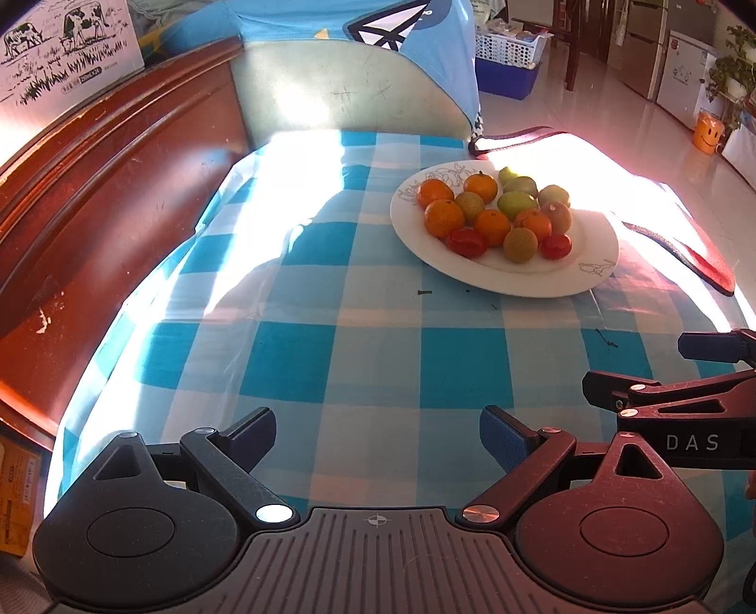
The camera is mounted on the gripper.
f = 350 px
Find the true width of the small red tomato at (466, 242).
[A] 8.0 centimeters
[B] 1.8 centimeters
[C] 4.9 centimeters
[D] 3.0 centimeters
D
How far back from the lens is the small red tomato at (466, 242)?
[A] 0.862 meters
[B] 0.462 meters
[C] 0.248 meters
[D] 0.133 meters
C
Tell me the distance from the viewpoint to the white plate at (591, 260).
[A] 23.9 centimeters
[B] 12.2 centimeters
A
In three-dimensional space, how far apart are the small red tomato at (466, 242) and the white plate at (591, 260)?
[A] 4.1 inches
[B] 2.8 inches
A
